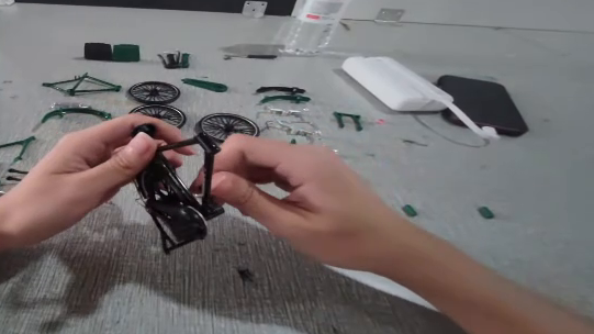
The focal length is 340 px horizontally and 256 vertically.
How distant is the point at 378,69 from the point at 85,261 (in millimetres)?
495

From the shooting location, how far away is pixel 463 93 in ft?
1.880

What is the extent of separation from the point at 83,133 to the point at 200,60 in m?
0.393

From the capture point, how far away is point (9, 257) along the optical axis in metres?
0.193

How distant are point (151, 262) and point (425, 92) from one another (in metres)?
0.418

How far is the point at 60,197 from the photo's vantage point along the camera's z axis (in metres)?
0.154

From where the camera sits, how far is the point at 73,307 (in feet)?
0.634

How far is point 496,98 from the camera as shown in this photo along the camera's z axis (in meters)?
0.581

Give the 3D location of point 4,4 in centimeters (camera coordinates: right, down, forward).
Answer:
(-61.2, -48.3, 53.9)

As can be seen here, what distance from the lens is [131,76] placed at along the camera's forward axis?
1.372 ft

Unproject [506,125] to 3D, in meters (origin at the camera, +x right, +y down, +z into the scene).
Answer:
(0.219, -0.069, 0.532)

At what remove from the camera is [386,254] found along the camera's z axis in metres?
0.216

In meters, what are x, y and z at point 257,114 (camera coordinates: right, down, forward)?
(-0.044, -0.082, 0.424)

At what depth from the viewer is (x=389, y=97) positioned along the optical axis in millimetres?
509

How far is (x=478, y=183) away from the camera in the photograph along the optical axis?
42.9 cm
